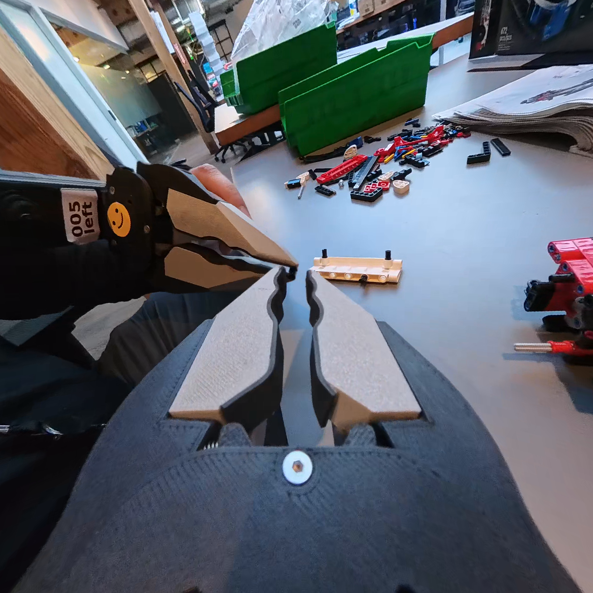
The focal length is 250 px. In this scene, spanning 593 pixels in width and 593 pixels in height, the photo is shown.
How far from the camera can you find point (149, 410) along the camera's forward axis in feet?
0.210

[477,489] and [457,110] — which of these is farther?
[457,110]

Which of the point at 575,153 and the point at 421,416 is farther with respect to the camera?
the point at 575,153

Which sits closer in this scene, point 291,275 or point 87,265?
point 291,275

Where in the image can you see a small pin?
(291, 273)

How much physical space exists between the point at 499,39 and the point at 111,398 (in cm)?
95.1

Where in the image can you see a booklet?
[526,102]

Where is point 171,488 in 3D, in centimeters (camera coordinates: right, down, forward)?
(-2.3, 3.6, 4.7)

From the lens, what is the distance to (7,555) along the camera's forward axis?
139 mm

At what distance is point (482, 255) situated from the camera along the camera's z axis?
21.1cm

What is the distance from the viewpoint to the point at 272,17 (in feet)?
1.975

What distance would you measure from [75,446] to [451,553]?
9.73 inches

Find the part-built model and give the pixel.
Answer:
(568,288)

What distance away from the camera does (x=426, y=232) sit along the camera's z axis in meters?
0.254

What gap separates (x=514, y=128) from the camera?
310mm

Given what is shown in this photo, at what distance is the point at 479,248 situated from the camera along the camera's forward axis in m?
0.217

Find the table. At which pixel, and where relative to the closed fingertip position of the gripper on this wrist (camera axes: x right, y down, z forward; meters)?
(449, 244), offset (0.143, -0.035, 0.079)

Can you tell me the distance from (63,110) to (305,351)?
38.98 inches

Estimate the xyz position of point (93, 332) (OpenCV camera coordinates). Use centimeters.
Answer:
(-125.0, 22.3, 152.9)

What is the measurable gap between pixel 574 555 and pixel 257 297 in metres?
0.163

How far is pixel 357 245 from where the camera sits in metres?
0.276
